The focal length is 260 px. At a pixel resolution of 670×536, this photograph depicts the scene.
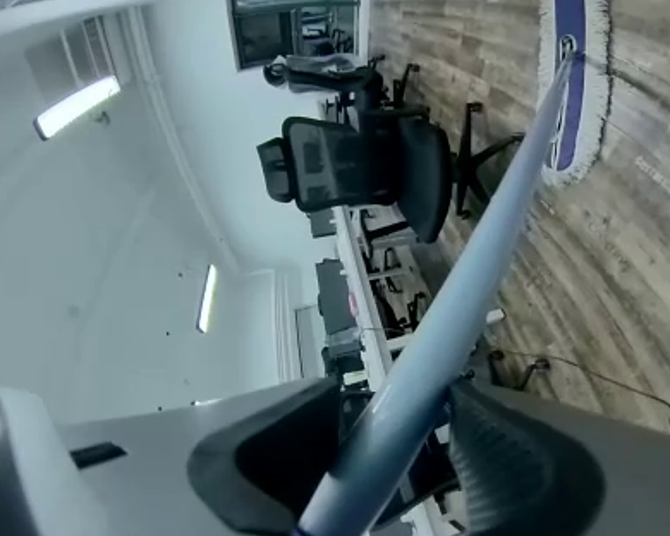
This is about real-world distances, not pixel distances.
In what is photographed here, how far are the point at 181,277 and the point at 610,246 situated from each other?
5512 mm

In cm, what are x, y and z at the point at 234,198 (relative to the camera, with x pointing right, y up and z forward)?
(-189.2, 126.3, 472.8)

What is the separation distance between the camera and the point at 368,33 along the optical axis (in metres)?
3.022

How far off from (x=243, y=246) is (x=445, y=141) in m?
5.189

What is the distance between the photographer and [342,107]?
230.7cm

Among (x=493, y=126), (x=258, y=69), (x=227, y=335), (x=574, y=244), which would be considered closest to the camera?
(x=574, y=244)

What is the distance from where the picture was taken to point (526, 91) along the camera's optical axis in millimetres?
815

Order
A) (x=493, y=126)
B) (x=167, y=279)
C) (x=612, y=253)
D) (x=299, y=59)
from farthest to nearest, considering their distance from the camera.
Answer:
(x=167, y=279), (x=299, y=59), (x=493, y=126), (x=612, y=253)

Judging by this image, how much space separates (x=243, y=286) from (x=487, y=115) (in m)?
5.643

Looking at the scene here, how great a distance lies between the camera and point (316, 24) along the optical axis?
10.698ft

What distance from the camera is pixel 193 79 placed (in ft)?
10.603

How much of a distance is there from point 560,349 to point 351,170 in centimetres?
145.7

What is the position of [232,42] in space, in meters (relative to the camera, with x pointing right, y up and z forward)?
(-1.619, 3.149, 2.964)

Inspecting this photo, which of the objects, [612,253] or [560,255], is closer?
[612,253]

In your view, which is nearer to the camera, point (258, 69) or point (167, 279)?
point (258, 69)

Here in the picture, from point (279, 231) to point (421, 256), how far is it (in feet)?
11.344

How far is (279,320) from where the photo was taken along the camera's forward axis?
5351 millimetres

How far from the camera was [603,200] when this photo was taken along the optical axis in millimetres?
591

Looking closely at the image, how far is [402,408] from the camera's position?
96 mm

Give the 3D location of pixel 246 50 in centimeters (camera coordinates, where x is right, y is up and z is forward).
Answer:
(-151.8, 327.5, 328.1)

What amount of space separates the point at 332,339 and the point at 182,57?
4307 millimetres

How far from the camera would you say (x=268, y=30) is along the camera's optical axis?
312.2 cm

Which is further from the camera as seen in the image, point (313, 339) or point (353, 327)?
point (313, 339)
